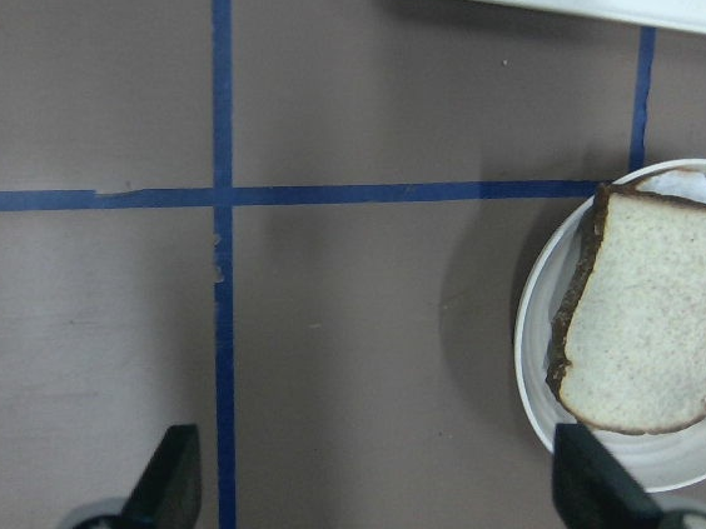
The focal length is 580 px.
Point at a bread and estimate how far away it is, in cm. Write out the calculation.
Location: (636, 367)
Edges: (635, 186), (635, 433)
Apparent size = 433 − 186 = 247 px
Real size ≈ 14.3 cm
Depth = focal length × real size ÷ apparent size = 580 × 14.3 ÷ 247 = 33.6 cm
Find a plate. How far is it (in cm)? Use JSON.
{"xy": [671, 460], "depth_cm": 35.1}
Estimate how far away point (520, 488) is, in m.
0.348
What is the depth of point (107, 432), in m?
0.302
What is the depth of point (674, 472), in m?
0.349
